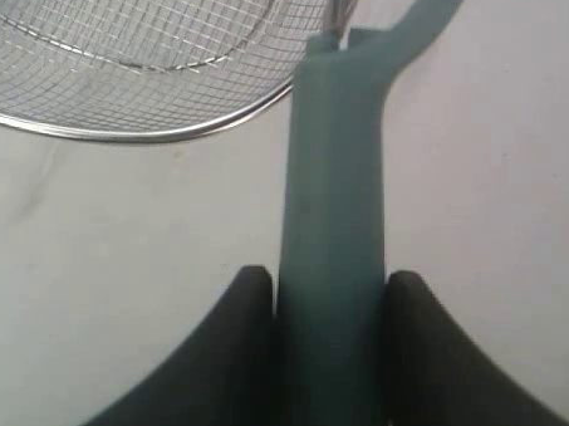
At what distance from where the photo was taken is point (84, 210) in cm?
33.5

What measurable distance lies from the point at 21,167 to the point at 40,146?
1.5 centimetres

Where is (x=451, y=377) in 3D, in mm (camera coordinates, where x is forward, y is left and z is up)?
(82, -22, -21)

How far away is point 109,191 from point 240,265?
0.079 metres

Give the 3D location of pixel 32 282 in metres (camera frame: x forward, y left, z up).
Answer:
(0.339, 0.130, -0.035)

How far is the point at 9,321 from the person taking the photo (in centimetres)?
34.0

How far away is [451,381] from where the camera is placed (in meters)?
0.081

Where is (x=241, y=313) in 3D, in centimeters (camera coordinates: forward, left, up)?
(9.9, 0.7, -1.6)

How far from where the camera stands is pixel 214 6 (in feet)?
1.065

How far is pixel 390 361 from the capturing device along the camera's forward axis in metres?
0.107

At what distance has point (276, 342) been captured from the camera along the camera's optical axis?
0.113m

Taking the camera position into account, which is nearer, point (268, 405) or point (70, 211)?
point (268, 405)

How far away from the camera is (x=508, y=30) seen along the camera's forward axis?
30.6 centimetres

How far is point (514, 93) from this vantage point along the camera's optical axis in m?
0.306

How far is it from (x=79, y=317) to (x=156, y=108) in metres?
0.114

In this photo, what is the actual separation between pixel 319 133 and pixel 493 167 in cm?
21.4

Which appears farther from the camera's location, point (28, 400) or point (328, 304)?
point (28, 400)

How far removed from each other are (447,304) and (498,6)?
155 millimetres

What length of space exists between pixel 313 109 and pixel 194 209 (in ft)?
0.705

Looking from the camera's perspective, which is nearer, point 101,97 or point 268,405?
point 268,405

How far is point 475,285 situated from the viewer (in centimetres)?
31.0
